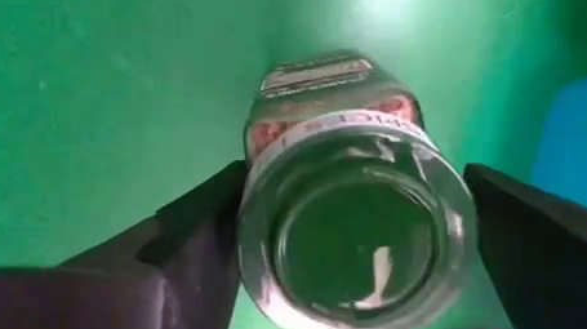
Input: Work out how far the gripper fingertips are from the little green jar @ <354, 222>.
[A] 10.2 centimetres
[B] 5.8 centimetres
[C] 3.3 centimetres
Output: [C] 3.3 centimetres
